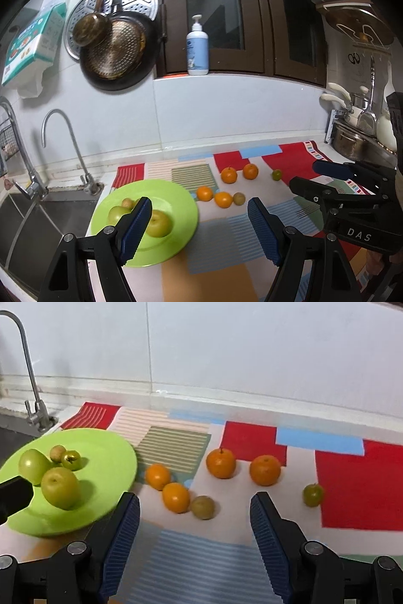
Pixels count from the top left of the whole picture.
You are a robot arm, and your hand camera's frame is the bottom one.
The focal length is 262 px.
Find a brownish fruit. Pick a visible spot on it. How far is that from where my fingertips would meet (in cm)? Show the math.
Where the fingertips would meet: pixel (197, 499), depth ≈ 12.9 cm
Brownish fruit: pixel (203, 507), depth ≈ 27.9 cm
Forward = object depth − fingertip depth = 27.9 − 12.9 = 15.0 cm
Right of the fingertips ≈ 0.9 cm
Down from the fingertips ≈ 5.1 cm
Straight-line distance = √(forward² + right² + down²) = √(15.0² + 0.9² + 5.1²) = 15.9 cm
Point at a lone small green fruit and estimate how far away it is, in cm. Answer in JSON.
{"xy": [312, 494], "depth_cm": 28.9}
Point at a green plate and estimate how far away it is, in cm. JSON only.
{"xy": [111, 453], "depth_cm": 37.3}
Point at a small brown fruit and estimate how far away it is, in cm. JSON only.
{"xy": [57, 452], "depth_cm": 35.2}
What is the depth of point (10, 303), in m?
0.47
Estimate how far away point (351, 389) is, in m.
0.38
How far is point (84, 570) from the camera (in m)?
0.07
